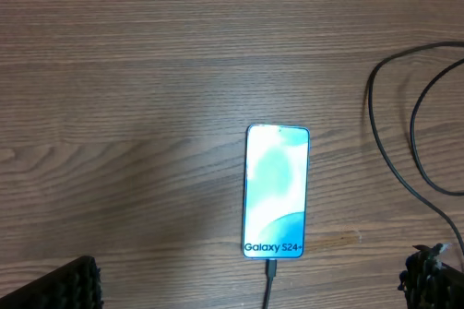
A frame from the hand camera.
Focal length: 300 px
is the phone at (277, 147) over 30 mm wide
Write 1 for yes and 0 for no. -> 1
